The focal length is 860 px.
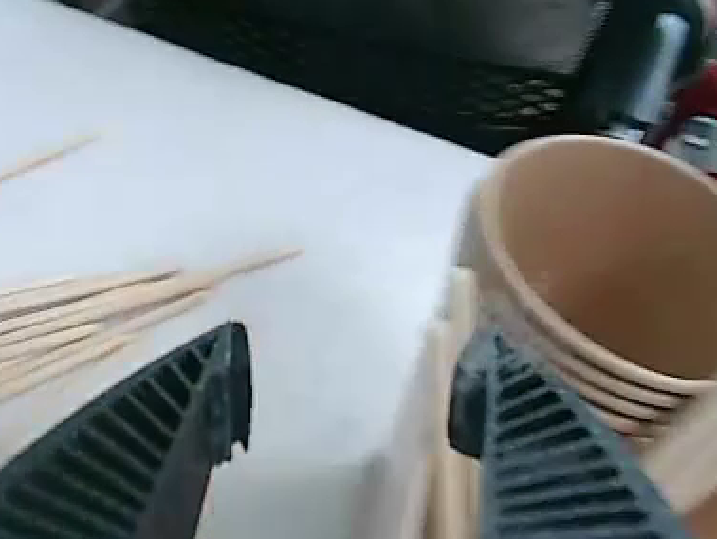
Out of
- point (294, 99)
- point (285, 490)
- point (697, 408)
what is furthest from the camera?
point (294, 99)

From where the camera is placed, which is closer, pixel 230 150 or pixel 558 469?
pixel 558 469

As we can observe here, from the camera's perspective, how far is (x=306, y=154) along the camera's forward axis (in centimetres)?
47.5

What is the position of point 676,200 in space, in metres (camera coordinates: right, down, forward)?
(0.082, -0.018, 0.234)

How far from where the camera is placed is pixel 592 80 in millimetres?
660

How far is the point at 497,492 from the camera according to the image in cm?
9.7

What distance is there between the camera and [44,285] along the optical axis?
394 millimetres

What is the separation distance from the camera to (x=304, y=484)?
0.366 metres

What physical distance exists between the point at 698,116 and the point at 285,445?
3.398ft

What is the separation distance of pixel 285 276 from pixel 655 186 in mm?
223

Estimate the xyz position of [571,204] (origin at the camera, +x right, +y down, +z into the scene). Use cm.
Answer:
(5.8, -1.8, 24.4)

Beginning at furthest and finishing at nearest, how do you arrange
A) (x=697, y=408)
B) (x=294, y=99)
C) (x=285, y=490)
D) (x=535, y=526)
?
(x=294, y=99) > (x=285, y=490) > (x=697, y=408) > (x=535, y=526)

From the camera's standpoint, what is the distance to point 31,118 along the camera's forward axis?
0.457 m

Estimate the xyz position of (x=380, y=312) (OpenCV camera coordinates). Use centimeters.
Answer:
(1.0, 2.0, 42.2)

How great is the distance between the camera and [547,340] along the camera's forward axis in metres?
0.200

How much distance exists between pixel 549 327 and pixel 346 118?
31.8 cm

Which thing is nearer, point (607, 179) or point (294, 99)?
point (607, 179)

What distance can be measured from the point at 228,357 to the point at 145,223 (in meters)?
0.319

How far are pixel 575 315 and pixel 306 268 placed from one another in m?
0.187

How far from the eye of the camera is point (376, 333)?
41.4 centimetres

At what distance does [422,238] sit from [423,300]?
0.040 metres

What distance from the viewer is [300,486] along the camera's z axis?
36.6 centimetres

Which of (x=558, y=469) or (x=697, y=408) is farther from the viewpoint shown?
(x=697, y=408)
